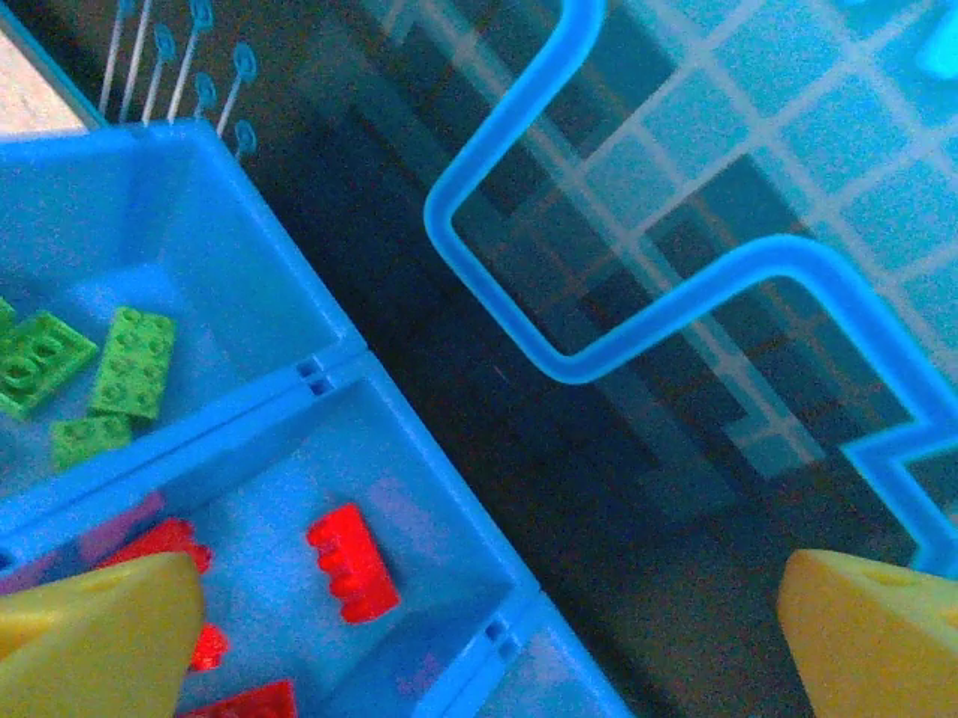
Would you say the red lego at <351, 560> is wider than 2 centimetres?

yes

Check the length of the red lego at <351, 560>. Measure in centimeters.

6.3 centimetres

